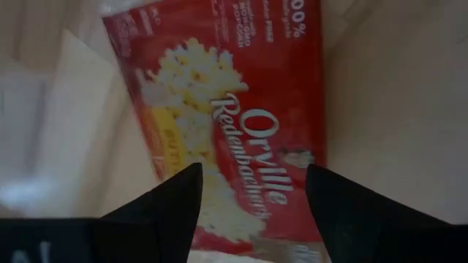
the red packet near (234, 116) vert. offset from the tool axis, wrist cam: Up 0.8 in.
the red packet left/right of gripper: Left.
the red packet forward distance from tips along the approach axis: 1.0 in.
